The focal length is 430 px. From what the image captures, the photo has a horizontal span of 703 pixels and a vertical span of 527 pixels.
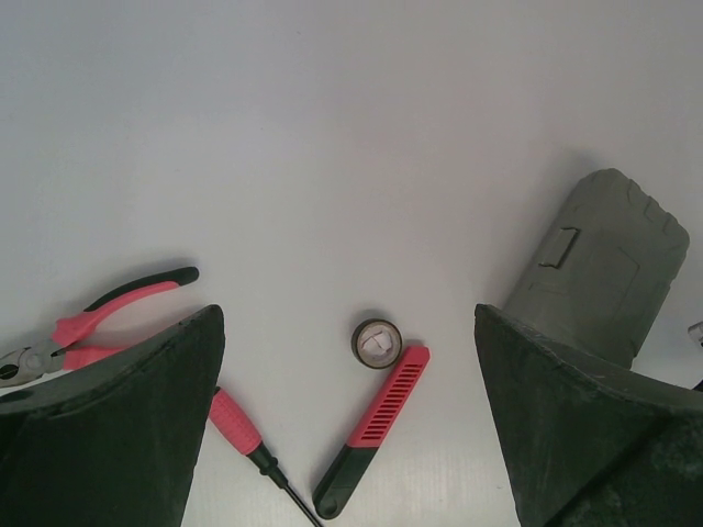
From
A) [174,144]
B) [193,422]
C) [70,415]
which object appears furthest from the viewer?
[174,144]

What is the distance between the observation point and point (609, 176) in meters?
0.40

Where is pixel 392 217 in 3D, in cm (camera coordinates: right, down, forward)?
(3.4, -4.2, 38.6)

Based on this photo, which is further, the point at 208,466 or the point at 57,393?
the point at 208,466

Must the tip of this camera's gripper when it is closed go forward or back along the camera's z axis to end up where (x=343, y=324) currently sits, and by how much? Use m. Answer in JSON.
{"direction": "forward", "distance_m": 0.218}

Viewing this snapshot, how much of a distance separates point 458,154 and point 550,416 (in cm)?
34.8

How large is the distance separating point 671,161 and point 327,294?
0.41 metres

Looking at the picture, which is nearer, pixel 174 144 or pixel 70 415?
pixel 70 415

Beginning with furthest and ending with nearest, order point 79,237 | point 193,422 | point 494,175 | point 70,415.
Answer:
point 494,175 → point 79,237 → point 193,422 → point 70,415

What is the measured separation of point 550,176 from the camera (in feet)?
1.41

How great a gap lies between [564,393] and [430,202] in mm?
321

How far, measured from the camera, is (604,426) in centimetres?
7.3

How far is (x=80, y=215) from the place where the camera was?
32.6 centimetres

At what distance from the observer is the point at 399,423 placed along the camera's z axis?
0.37 meters

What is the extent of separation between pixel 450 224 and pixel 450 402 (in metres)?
0.16

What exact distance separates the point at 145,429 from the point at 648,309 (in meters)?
0.43

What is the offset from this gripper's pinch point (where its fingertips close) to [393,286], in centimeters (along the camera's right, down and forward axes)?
(3.7, 0.1, 23.2)

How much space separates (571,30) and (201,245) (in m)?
0.44

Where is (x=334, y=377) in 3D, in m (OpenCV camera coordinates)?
(-0.017, 0.096, 0.362)

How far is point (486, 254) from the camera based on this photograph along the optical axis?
0.41 m

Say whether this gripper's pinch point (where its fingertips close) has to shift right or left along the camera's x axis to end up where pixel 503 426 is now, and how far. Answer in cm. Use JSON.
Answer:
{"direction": "right", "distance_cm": 4.5}

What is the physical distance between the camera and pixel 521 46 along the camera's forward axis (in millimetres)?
435

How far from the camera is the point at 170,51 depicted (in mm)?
352

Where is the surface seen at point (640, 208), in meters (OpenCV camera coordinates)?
(0.269, -0.053, 0.397)

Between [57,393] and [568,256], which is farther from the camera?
[568,256]

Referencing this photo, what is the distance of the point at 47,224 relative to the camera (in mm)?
320

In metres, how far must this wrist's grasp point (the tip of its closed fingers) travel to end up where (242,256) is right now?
0.22
